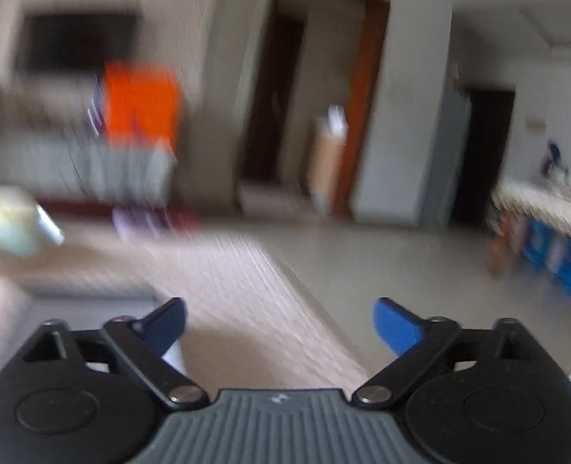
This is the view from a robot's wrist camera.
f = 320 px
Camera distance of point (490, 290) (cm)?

190.3 centimetres

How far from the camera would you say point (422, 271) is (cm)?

207.2 centimetres

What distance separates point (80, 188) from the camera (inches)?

59.5 inches

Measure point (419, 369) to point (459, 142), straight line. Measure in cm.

355.7 centimetres

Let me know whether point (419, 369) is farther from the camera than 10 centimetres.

no

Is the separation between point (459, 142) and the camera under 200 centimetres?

no

